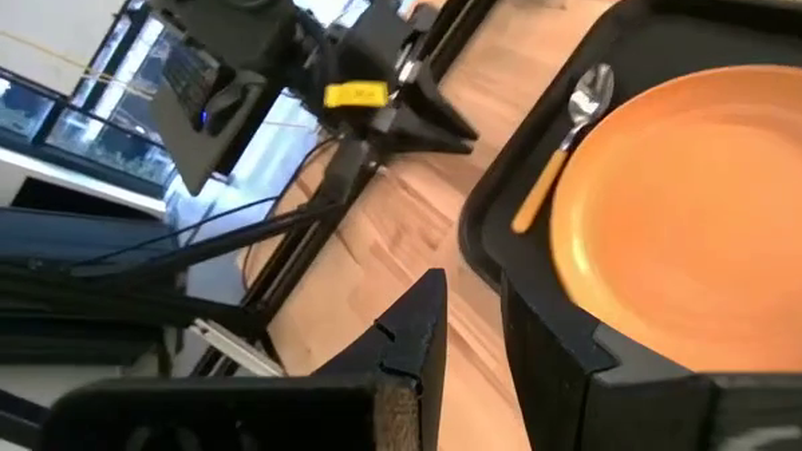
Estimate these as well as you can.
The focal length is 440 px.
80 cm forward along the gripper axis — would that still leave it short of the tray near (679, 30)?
No

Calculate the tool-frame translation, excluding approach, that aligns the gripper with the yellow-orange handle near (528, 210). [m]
Move 0.085 m right and 0.106 m down.

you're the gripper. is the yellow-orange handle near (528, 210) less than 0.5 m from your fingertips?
Yes

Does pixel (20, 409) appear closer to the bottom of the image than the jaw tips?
Yes.

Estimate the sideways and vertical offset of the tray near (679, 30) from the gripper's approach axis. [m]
Shift 0.233 m right and 0.074 m up.

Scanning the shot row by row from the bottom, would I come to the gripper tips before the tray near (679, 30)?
Yes.

